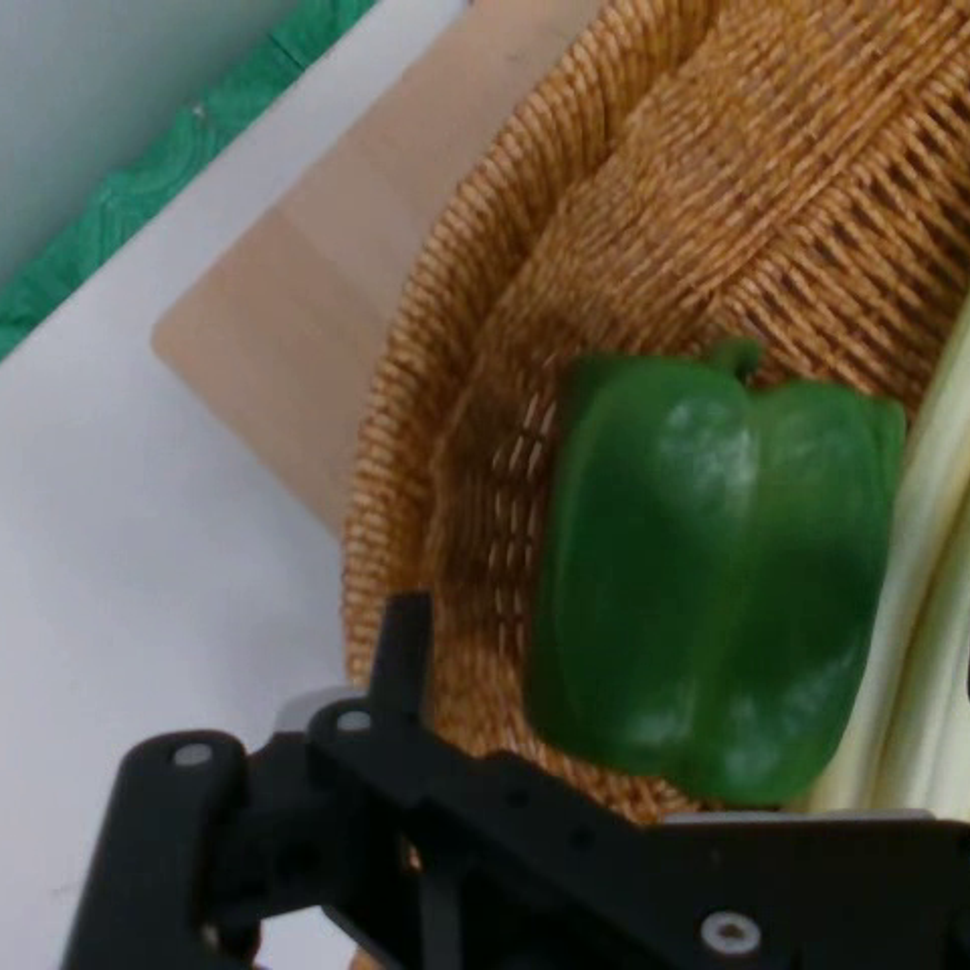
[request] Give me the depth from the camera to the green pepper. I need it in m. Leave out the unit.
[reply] 0.209
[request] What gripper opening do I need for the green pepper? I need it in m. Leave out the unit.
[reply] 0.058
